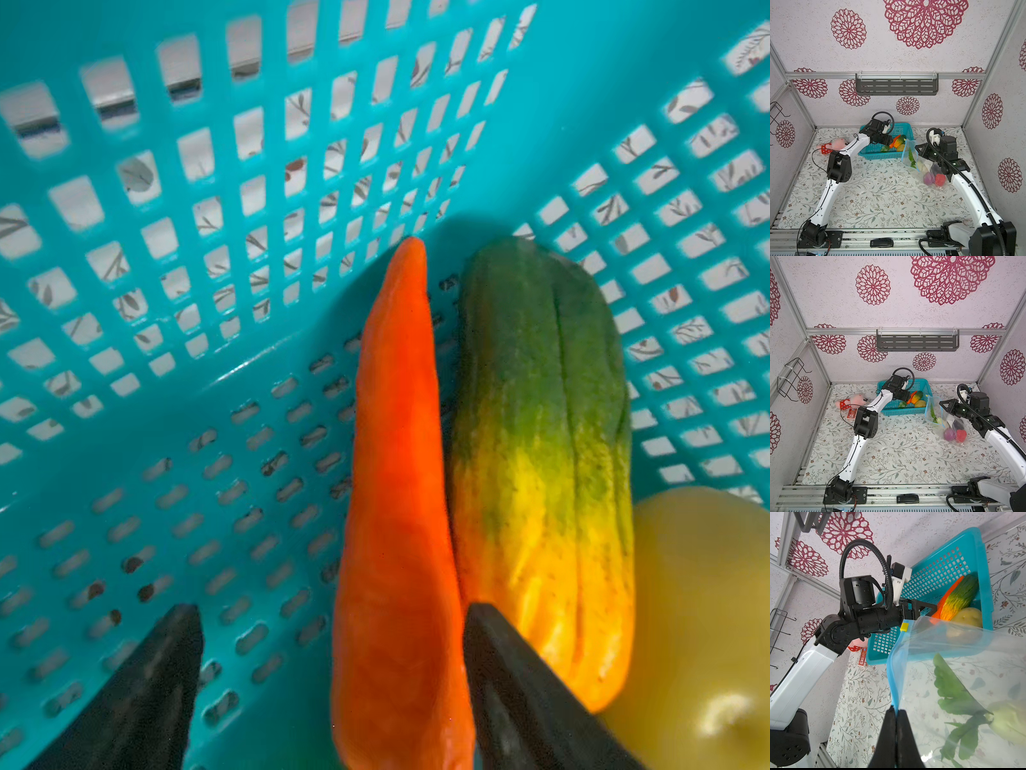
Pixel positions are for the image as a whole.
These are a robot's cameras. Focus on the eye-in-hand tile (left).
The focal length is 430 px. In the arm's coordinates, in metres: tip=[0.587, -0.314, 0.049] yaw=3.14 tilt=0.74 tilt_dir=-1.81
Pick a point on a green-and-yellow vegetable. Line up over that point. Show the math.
Green-and-yellow vegetable: at (539, 433)
Going straight down, the gripper lands at: (302, 593)
Error right in the image ≈ 0.055 m
Error up in the image ≈ 0.040 m
Image right, in the arm's axes = (cos(yaw), sin(yaw)) = (cos(3.14), sin(3.14)) = (-1.000, 0.002)
Image up, in the arm's axes = (-sin(yaw), cos(yaw)) = (-0.002, -1.000)
Move = error right × image right + error up × image up = 0.055 × (-1.000, 0.002) + 0.040 × (-0.002, -1.000) = (-0.055, -0.040) m
Target = tip + move = (0.587, -0.314) + (-0.055, -0.040) = (0.532, -0.354) m
Distance to move = √((-0.055)² + (-0.040)²) = 0.068 m
Already lined up (within 0.02 m)? 0.068 ≥ 0.02, so no
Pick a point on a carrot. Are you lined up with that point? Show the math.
Carrot: at (394, 499)
Going straight down, the gripper lands at: (302, 593)
Error right in the image ≈ 0.019 m
Error up in the image ≈ 0.025 m
Image right, in the arm's axes = (cos(yaw), sin(yaw)) = (cos(3.14), sin(3.14)) = (-1.000, 0.002)
Image up, in the arm's axes = (-sin(yaw), cos(yaw)) = (-0.002, -1.000)
Move = error right × image right + error up × image up = 0.019 × (-1.000, 0.002) + 0.025 × (-0.002, -1.000) = (-0.019, -0.025) m
Target = tip + move = (0.587, -0.314) + (-0.019, -0.025) = (0.568, -0.339) m
Distance to move = √((-0.019)² + (-0.025)²) = 0.031 m
Lined up (within 0.02 m)? 0.031 ≥ 0.02, so no
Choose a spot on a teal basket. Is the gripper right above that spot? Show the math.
Teal basket: at (19, 347)
Going straight down, the gripper lands at: (302, 593)
Error right in the image ≈ -0.063 m
Error up in the image ≈ 0.053 m
Image right, in the arm's axes = (cos(yaw), sin(yaw)) = (cos(3.14), sin(3.14)) = (-1.000, 0.002)
Image up, in the arm's axes = (-sin(yaw), cos(yaw)) = (-0.002, -1.000)
Move = error right × image right + error up × image up = -0.063 × (-1.000, 0.002) + 0.053 × (-0.002, -1.000) = (0.063, -0.053) m
Target = tip + move = (0.587, -0.314) + (0.063, -0.053) = (0.650, -0.367) m
Distance to move = √(0.063² + (-0.053)²) = 0.082 m
Lined up (within 0.02 m)? 0.082 ≥ 0.02, so no
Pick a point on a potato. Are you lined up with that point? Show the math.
Potato: at (719, 634)
Going straight down, the gripper lands at: (302, 593)
Error right in the image ≈ 0.098 m
Error up in the image ≈ -0.006 m
Image right, in the arm's axes = (cos(yaw), sin(yaw)) = (cos(3.14), sin(3.14)) = (-1.000, 0.002)
Image up, in the arm's axes = (-sin(yaw), cos(yaw)) = (-0.002, -1.000)
Move = error right × image right + error up × image up = 0.098 × (-1.000, 0.002) + (-0.006) × (-0.002, -1.000) = (-0.098, 0.006) m
Target = tip + move = (0.587, -0.314) + (-0.098, 0.006) = (0.489, -0.308) m
Distance to move = √((-0.098)² + 0.006²) = 0.098 m
Lined up (within 0.02 m)? 0.098 ≥ 0.02, so no
